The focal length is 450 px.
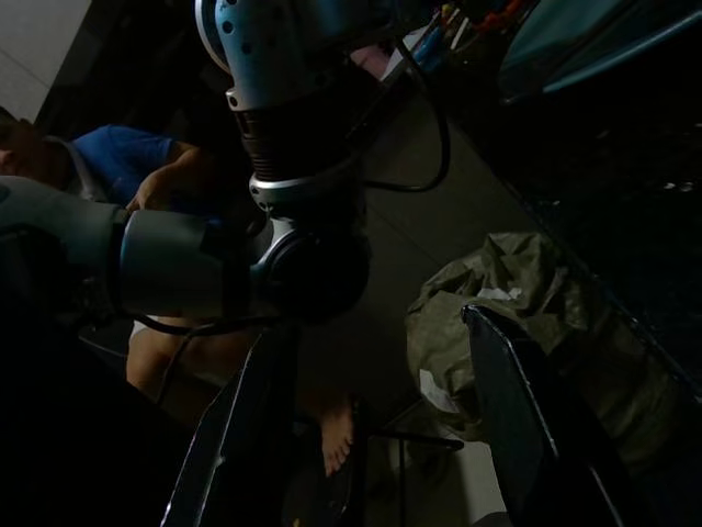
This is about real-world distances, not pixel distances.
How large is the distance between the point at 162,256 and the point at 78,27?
122.9 centimetres

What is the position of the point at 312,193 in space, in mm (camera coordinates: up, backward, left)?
(34, -257, 22)

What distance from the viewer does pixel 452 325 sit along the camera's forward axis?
3.042ft

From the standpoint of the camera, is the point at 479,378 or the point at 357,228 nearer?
the point at 479,378

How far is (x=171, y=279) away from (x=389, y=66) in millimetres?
970

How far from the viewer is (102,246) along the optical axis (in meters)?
0.254

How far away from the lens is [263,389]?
0.080 m

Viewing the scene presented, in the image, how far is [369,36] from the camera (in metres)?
0.235

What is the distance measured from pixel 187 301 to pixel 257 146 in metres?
0.103

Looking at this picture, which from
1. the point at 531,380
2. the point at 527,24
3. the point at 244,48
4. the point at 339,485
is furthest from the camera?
the point at 339,485

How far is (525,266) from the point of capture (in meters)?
0.896

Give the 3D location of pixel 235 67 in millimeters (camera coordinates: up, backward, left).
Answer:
(98, -235, 61)

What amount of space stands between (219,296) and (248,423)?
21.0cm

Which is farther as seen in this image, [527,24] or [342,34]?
[527,24]

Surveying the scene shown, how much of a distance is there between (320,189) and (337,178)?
1.2cm

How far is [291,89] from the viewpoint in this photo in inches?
9.32

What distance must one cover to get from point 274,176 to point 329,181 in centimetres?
3.2

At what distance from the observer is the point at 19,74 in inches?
48.97

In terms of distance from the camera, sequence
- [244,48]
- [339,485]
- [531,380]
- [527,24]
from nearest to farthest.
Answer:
[531,380] → [244,48] → [527,24] → [339,485]

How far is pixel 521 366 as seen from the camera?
0.081 m

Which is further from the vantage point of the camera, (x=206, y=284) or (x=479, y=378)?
(x=206, y=284)

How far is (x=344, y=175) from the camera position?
0.858 feet

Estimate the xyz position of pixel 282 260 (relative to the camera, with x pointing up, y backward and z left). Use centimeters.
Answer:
(-0.4, -26.6, 4.1)
